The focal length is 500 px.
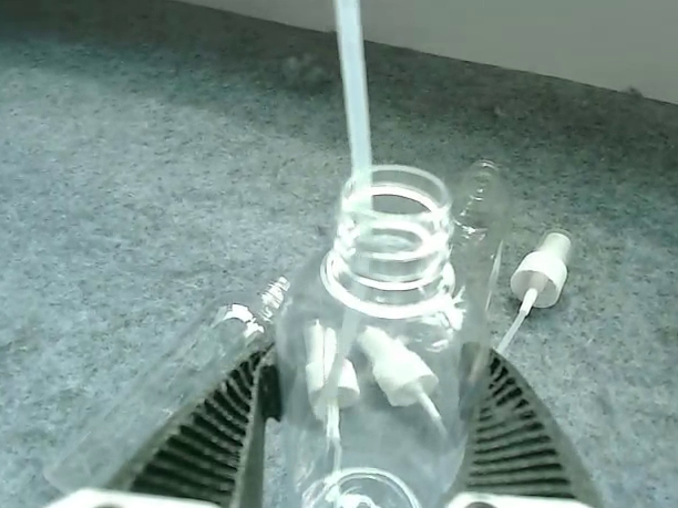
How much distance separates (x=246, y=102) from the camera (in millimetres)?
380

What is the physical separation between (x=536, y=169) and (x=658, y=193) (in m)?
0.072

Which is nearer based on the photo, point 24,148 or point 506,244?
point 506,244

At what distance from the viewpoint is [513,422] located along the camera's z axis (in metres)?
0.097

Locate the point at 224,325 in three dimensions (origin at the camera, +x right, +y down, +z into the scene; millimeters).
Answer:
(-55, 34, 240)

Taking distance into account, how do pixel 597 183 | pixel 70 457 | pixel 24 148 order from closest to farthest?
pixel 70 457
pixel 597 183
pixel 24 148

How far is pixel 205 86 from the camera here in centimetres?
39.8

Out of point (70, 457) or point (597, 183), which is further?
point (597, 183)

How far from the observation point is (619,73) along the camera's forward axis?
37.2 centimetres

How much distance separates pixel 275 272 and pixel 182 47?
0.286 meters

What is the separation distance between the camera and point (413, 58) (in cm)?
42.3

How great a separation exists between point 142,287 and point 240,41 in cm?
28.5

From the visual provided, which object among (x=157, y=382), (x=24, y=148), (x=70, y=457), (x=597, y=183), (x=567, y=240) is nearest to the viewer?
(x=70, y=457)

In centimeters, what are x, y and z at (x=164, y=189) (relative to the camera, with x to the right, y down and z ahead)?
(-10.7, -3.9, 31.1)

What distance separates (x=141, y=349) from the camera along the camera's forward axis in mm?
233

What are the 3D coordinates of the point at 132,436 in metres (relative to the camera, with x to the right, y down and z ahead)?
(-0.083, 0.074, 0.205)

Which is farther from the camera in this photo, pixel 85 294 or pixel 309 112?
pixel 309 112

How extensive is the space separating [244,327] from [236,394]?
13.6cm

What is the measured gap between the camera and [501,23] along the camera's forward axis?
389 millimetres

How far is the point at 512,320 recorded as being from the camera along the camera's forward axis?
0.780ft

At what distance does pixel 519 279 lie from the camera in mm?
237

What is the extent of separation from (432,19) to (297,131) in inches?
6.41

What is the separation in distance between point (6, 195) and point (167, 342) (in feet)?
0.539
